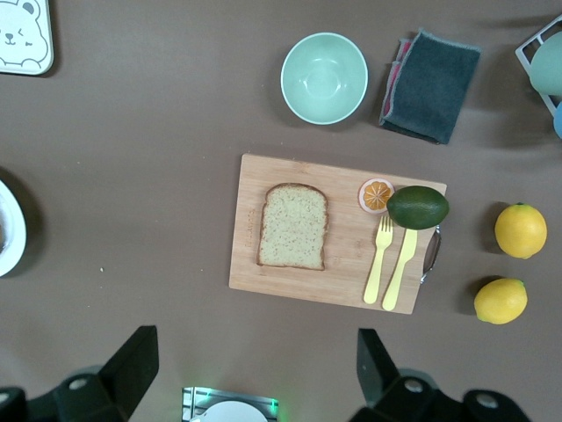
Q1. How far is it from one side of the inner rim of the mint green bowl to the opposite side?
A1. Roughly 112 mm

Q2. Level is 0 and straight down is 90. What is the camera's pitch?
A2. Roughly 75°

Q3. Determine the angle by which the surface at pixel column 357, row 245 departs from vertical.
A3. Roughly 89°

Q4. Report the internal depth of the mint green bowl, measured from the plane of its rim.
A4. Roughly 37 mm

